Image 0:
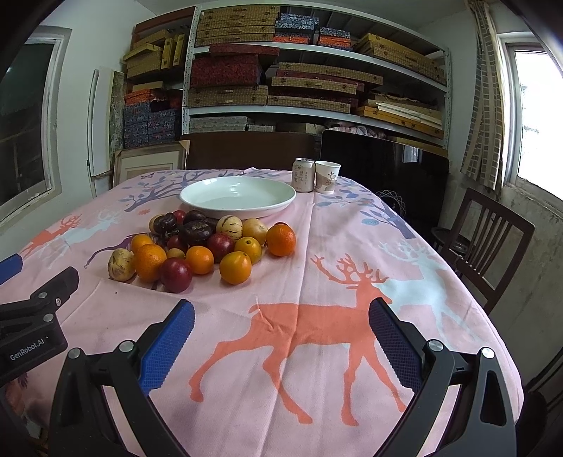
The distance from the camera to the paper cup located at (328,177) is 22.2 inches.
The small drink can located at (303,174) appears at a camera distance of 22.5 inches.
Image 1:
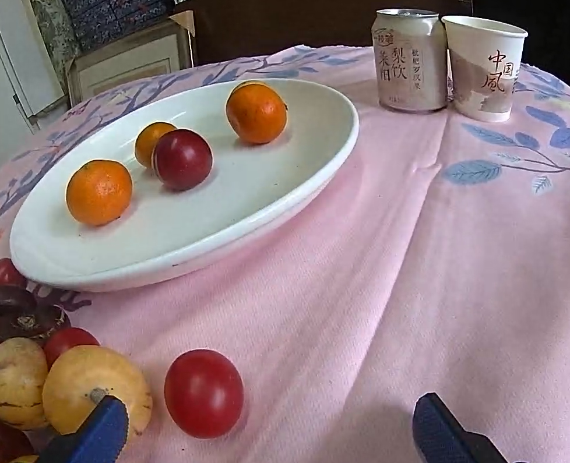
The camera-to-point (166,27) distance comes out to 41.6 inches.
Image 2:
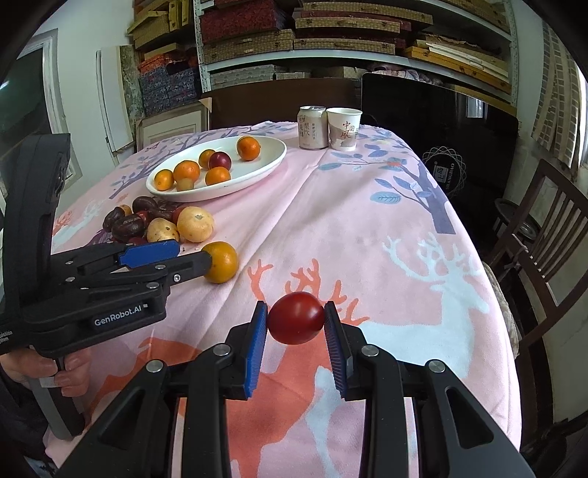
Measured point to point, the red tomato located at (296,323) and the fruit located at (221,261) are 4.0 inches apart.
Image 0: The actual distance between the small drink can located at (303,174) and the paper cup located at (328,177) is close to 2.7 inches.
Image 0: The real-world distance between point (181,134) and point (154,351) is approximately 63.9 inches.
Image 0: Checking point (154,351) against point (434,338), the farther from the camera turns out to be point (434,338).
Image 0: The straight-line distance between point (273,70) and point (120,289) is 67.0 inches.
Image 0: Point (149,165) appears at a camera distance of 48.7 inches.
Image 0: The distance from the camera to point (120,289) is 8.1 inches.
